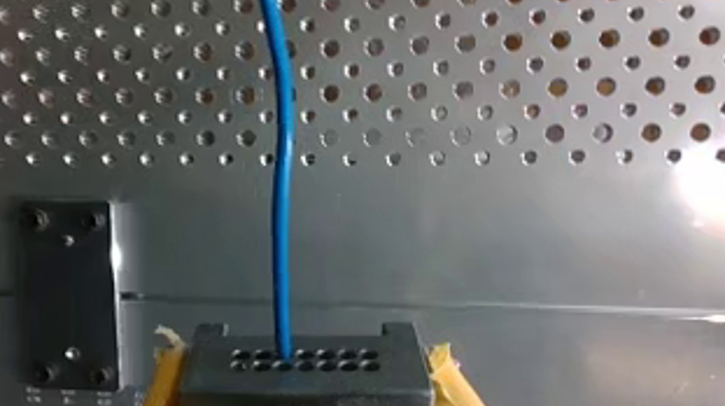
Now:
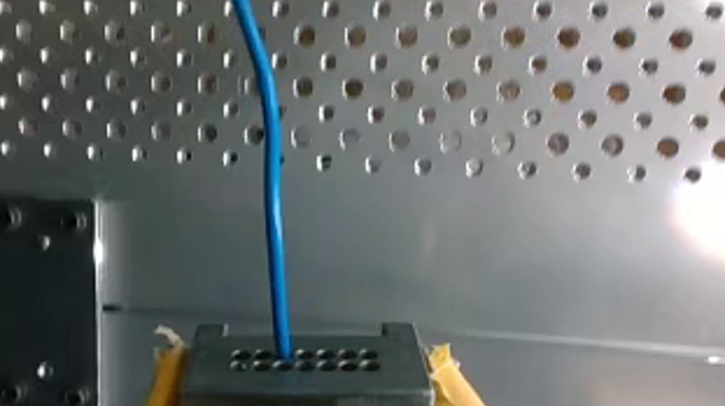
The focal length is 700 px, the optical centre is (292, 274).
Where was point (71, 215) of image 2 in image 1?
[90, 216]
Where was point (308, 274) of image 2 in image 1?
[300, 259]
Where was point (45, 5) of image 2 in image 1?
[61, 34]
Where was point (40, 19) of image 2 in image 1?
[58, 46]
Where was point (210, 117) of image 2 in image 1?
[209, 125]
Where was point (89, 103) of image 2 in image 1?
[103, 117]
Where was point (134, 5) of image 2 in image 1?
[138, 30]
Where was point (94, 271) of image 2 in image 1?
[111, 265]
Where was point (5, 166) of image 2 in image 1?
[32, 175]
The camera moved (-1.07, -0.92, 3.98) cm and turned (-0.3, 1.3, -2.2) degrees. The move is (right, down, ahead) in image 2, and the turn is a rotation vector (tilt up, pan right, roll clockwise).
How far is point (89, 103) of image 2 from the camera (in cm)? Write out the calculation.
In image 1: (103, 117)
Lens distortion: small
Without the rotation = (103, 117) rotated by (0.3, -1.3, 2.2) degrees = (92, 105)
Shift in x = 92 − 89 = 3 px, too small to triangulate
Depth ≈ 30.2 cm
